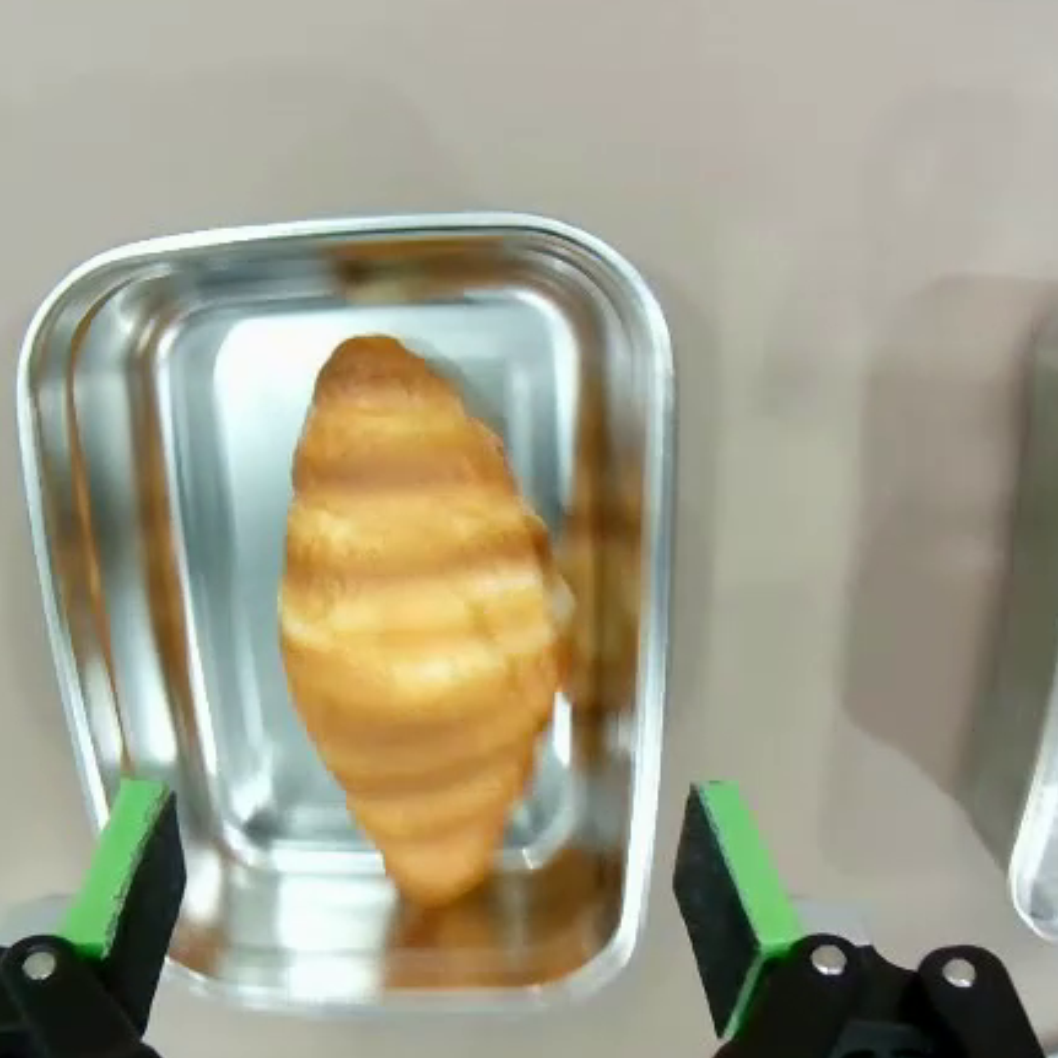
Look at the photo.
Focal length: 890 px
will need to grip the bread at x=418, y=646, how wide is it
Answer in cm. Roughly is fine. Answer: 7 cm
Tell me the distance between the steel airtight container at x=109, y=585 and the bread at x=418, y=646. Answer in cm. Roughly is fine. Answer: 8 cm
